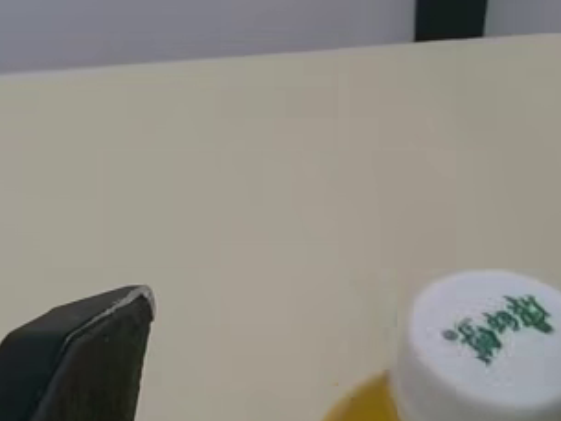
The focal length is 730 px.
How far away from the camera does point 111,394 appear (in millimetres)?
85

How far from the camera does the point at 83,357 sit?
0.08 metres

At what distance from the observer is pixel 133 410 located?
0.10 meters

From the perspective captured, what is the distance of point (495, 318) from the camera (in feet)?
0.34

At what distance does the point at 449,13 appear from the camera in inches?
26.83

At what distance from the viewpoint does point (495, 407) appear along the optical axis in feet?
0.31

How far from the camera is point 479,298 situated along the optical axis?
4.26 inches

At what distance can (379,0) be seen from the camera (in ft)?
2.23

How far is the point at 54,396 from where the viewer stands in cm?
6.9
